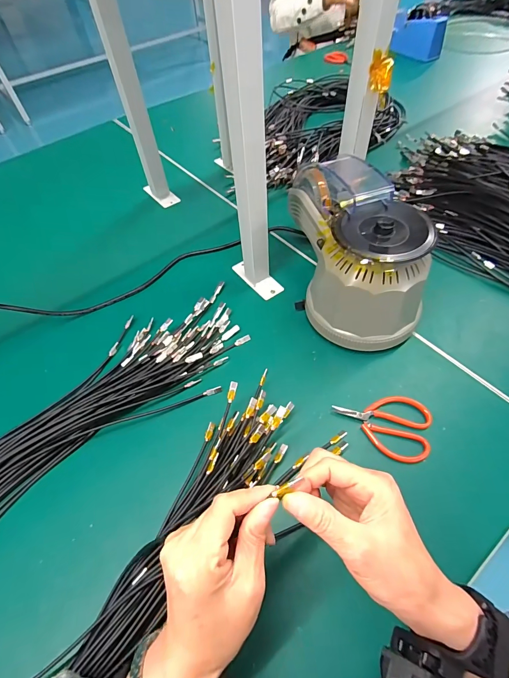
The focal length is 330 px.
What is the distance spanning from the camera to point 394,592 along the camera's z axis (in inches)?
7.43

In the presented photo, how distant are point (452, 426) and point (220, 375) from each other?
29.9 cm

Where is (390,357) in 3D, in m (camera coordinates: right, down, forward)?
(0.188, 0.027, 0.452)

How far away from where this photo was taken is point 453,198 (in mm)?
608

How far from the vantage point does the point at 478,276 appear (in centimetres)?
51.9

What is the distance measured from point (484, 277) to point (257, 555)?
0.535m

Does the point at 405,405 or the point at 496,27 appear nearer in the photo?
the point at 405,405

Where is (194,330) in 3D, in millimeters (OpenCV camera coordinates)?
(-91, -10, 496)

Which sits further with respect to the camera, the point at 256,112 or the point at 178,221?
the point at 178,221

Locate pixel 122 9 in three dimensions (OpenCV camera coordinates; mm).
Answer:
(-599, -1486, 1602)

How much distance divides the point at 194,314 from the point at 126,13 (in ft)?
6.147

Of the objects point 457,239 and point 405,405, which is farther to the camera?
point 457,239

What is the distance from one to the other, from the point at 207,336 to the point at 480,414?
0.367 m

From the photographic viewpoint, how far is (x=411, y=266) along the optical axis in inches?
15.12

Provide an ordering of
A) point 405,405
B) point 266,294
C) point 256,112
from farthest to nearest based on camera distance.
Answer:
point 266,294
point 405,405
point 256,112

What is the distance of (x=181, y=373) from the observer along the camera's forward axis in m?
0.449

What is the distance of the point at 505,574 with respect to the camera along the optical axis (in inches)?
60.29

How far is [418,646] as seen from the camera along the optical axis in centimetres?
21.5

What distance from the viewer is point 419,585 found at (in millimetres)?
189

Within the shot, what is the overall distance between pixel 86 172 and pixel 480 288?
0.860 m

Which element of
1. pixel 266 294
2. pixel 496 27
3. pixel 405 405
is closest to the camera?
pixel 405 405

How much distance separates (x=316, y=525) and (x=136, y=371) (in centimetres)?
32.7

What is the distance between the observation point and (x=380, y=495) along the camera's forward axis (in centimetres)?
21.3
